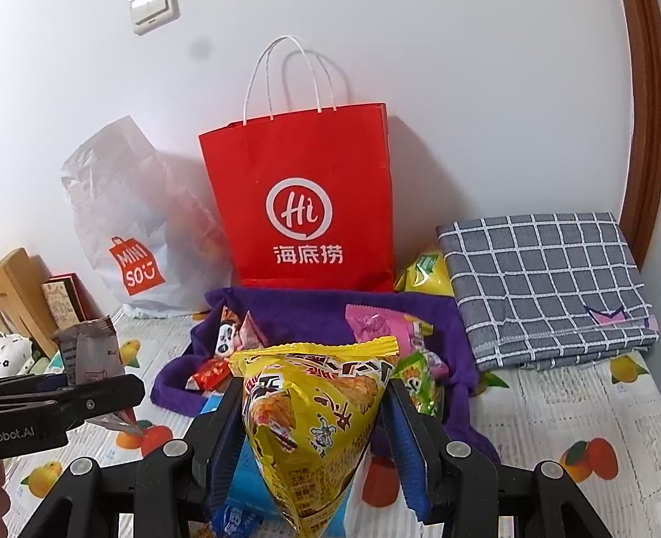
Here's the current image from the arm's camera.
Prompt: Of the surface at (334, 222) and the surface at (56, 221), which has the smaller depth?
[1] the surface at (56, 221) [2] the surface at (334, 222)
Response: 2

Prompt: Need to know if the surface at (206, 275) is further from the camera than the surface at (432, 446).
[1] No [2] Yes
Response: 2

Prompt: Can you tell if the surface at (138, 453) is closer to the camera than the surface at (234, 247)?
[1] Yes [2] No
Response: 1

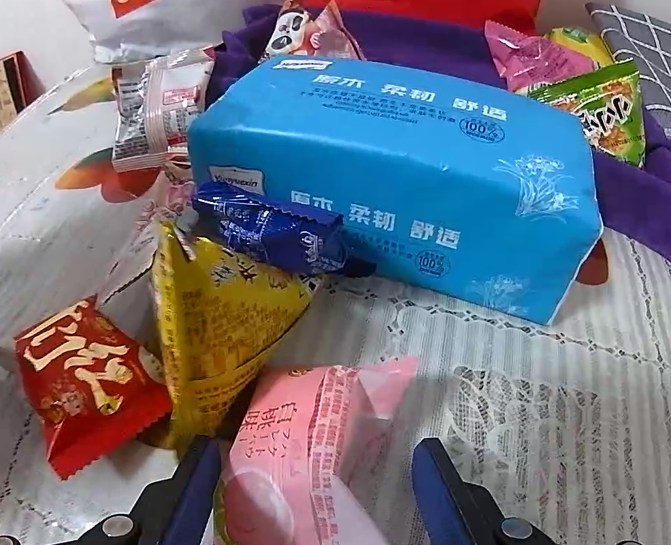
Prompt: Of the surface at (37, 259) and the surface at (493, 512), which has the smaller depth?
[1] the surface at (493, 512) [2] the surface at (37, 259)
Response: 1

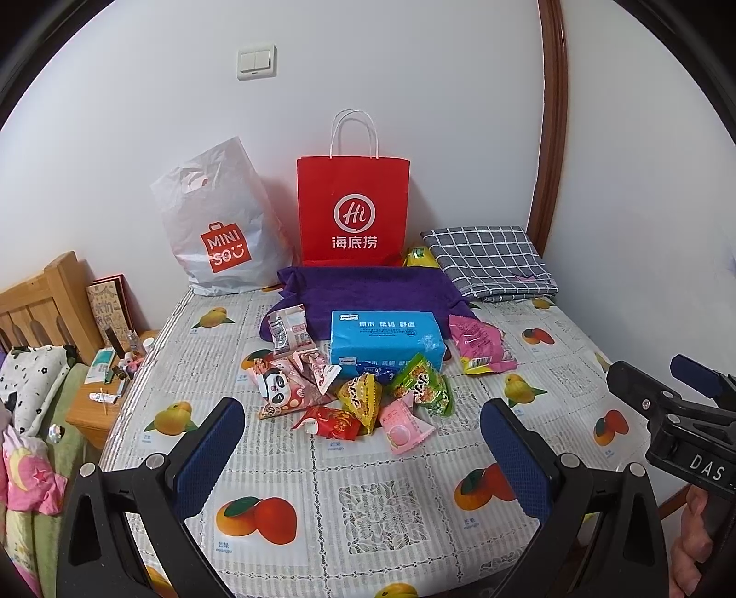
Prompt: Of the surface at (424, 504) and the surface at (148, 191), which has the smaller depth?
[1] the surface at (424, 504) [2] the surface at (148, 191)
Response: 1

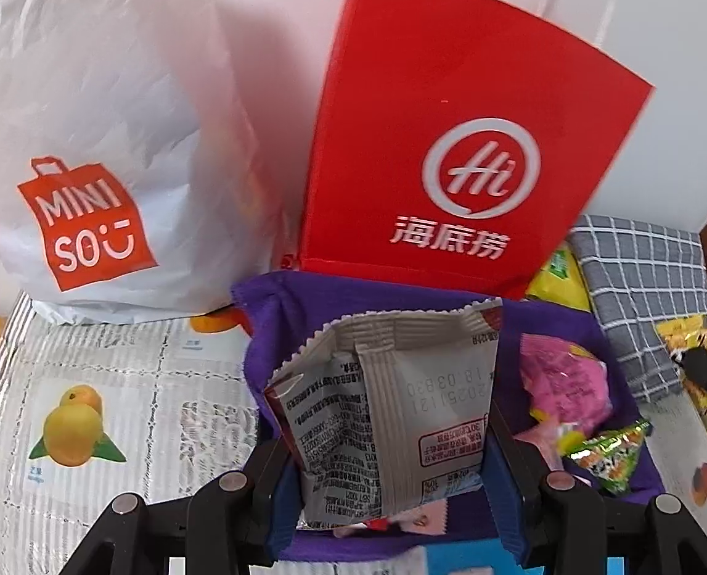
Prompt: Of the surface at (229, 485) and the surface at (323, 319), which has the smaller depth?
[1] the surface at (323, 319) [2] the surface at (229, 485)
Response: 2

